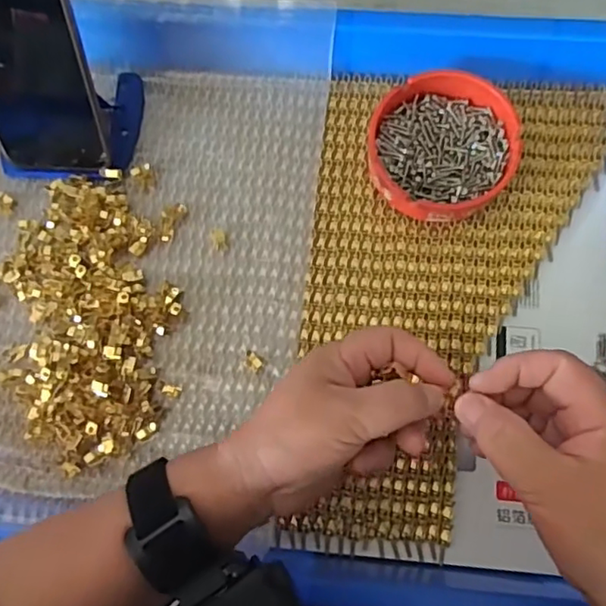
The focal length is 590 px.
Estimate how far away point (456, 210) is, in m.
0.389
